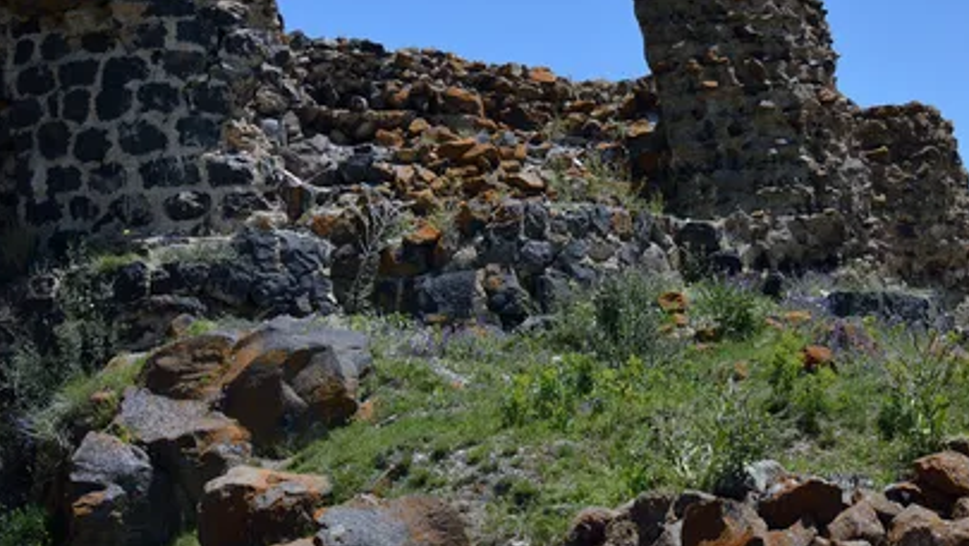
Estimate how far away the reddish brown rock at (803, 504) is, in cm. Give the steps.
Endpoints: (759, 504), (848, 505)
Actual size: about 35.4 cm
Size in the image = sqrt((848 - 759)^2 + (505 - 504)^2) = 89 px
Focal length: about 1320 px
Distance = focal length * actual size / size in the image = 1320 * 35.4 / 89 = 525.0 cm
